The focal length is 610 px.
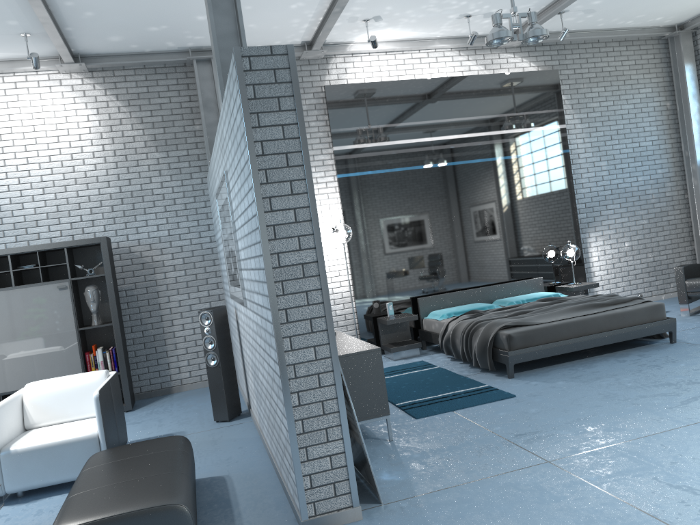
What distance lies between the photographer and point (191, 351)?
7.32 m

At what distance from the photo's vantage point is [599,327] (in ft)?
19.5

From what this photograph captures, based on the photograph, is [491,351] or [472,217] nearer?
[491,351]

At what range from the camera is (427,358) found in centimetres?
717

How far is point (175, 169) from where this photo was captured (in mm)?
7304

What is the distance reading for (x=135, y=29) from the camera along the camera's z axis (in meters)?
6.34

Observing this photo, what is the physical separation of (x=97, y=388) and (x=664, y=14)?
8.48 meters

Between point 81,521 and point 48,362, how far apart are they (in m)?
4.04

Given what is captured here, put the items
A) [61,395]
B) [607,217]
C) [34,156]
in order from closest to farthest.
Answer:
[61,395]
[34,156]
[607,217]

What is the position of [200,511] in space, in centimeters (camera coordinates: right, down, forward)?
(-88, 147, 359)

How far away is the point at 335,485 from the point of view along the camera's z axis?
315 centimetres

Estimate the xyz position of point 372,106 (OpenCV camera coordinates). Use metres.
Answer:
(0.29, -2.01, 7.80)

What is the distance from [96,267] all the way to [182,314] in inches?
44.9

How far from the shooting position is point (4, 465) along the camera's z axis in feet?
13.8

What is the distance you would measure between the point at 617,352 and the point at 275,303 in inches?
172

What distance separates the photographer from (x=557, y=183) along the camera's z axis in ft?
27.8

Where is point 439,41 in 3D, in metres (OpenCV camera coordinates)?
(1.18, -2.91, 7.99)

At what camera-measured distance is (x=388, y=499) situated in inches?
133

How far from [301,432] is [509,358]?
3061 mm

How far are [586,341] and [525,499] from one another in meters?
3.07

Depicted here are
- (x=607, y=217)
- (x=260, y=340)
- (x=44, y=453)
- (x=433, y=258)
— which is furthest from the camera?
(x=607, y=217)

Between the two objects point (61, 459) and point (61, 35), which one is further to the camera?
point (61, 35)

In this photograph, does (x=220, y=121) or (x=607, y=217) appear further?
(x=607, y=217)
